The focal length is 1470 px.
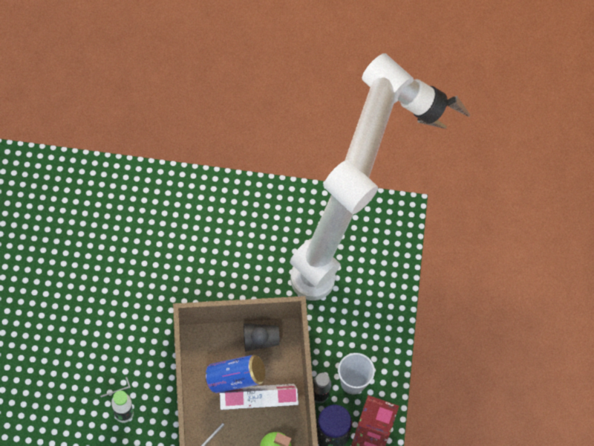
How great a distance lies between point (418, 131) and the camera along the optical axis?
14.485ft

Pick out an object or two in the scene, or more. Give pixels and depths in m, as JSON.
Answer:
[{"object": "box", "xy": [375, 423], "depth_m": 3.149}, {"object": "bottle", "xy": [321, 388], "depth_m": 3.269}]

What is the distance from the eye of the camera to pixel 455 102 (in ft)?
10.998

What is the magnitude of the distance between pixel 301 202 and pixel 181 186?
0.294 meters

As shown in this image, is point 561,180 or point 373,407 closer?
point 373,407

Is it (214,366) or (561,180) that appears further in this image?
(561,180)

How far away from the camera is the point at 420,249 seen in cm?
351.8

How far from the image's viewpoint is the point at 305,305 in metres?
3.321

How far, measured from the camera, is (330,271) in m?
3.344

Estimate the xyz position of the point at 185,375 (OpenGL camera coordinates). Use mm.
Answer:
(-256, -350, -3365)

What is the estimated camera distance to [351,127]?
4.410 metres

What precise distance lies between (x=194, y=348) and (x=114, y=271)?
0.881ft

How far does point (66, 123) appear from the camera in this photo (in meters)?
4.371

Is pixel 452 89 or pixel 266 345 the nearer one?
pixel 266 345

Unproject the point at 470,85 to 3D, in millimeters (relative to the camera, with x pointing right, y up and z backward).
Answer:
(530, 419, -4484)

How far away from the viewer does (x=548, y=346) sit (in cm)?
416.7

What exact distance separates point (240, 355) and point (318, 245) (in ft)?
1.092

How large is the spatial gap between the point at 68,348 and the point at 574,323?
1.552 meters
